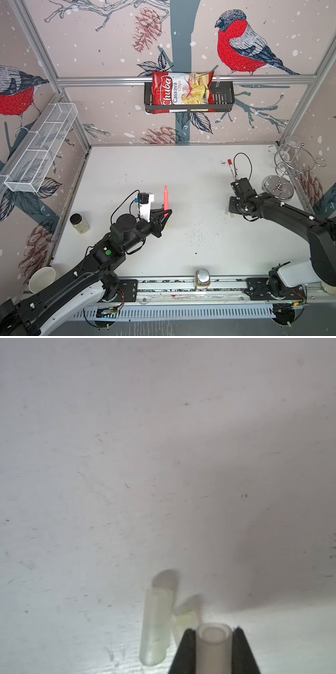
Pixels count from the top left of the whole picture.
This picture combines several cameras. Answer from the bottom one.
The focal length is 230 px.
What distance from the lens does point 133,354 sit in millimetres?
150

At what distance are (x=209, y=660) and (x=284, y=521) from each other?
0.275ft

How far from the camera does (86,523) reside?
153mm

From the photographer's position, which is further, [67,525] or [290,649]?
[67,525]

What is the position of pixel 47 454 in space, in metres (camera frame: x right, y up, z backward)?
(-0.073, 0.030, -0.162)

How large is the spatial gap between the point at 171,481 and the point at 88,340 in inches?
3.91

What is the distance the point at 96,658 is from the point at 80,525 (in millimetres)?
76

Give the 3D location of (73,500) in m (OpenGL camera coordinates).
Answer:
(-0.056, 0.003, -0.156)

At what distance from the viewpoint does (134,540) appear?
145 mm

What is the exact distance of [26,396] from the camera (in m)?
0.167

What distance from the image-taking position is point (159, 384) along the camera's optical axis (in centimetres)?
14.5

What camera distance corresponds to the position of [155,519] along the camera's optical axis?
0.143m

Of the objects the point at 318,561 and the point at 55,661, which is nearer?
the point at 318,561

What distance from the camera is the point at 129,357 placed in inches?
5.94

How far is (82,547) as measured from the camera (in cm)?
15.3

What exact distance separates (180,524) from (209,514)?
18 mm

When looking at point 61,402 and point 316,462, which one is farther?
point 61,402
